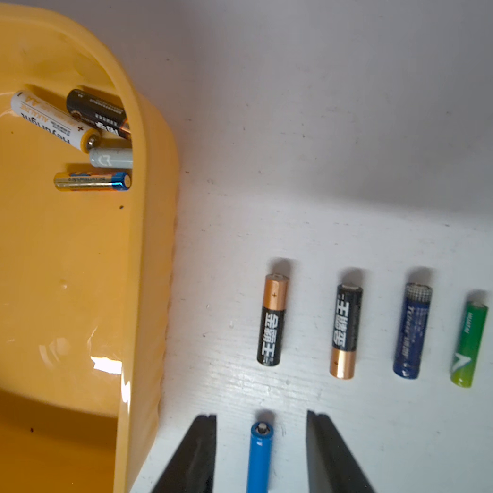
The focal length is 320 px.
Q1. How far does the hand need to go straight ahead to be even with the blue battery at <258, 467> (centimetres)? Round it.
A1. 5 centimetres

